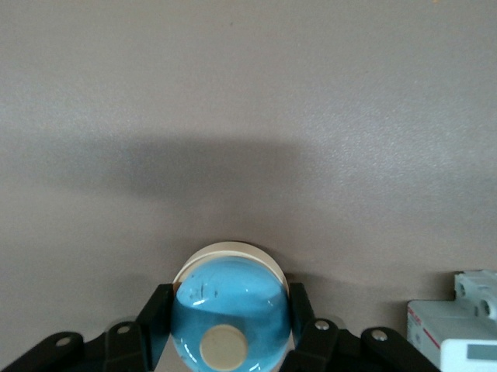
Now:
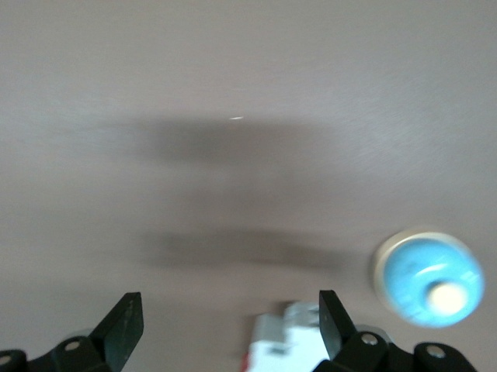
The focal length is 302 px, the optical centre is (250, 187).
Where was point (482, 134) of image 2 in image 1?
out of view
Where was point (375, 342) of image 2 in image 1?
on the gripper
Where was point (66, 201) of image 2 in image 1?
[148, 122]
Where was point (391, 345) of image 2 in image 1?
on the gripper
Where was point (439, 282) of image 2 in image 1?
out of view
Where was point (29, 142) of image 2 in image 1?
[97, 29]
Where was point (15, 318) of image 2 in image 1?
[46, 311]
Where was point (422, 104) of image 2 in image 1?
out of view
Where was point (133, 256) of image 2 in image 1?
[251, 211]
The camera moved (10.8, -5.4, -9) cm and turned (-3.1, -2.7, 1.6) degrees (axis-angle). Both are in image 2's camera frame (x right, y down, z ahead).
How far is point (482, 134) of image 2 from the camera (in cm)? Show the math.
Match in image 1: out of view, so can't triangulate
Estimated depth ≈ 20.1 cm
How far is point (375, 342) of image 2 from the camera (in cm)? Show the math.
Match in image 1: it moves with the camera, so can't triangulate
Estimated depth ≈ 10.1 cm
